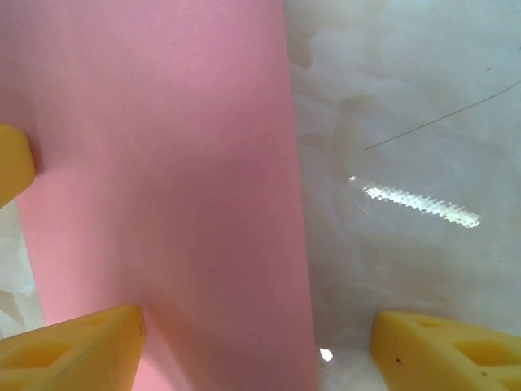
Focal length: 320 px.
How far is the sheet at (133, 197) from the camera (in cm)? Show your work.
Physical size ≈ 7.7 cm
Edge pixels: (19, 209), (299, 181)
Apparent size = √((299 - 19)² + (209 - 181)²) = 281 px
Depth = focal length × physical size / apparent size = 320 × 7.7 / 281 = 8.8 cm
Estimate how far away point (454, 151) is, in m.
0.07
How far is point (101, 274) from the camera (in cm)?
9.0
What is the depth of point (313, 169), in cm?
7.8
